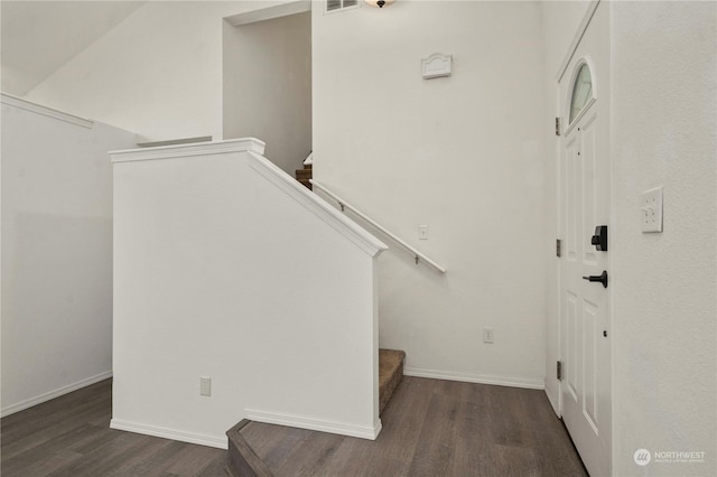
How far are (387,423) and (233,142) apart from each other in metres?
1.90

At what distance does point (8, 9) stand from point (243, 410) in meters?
4.43

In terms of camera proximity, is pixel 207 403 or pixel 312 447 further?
pixel 207 403

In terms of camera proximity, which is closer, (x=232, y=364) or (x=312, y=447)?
(x=312, y=447)

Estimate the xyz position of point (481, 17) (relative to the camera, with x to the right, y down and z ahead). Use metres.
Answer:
(0.96, -1.73, 2.93)

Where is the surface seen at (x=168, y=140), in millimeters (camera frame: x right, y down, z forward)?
(-2094, -1081, 4137)

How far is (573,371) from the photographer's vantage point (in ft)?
6.51

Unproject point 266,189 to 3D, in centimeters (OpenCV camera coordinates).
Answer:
(-54, -29, 221)

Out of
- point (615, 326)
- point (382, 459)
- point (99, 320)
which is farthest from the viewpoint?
point (99, 320)

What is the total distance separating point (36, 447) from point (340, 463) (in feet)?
6.68

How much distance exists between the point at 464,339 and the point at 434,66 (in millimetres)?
2189

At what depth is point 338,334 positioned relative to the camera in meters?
2.07

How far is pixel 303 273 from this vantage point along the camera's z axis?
214 centimetres

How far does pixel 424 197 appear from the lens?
10.0ft

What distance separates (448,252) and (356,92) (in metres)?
1.59

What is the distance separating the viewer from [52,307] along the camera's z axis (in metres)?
3.18

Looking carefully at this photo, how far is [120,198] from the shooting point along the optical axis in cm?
255

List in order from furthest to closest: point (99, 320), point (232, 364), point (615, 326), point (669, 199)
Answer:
point (99, 320)
point (232, 364)
point (615, 326)
point (669, 199)

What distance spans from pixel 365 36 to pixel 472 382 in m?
2.99

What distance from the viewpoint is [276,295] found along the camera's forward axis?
219 centimetres

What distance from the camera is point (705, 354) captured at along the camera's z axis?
787 mm

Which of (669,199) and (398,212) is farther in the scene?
(398,212)

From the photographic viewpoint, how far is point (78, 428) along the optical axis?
258cm
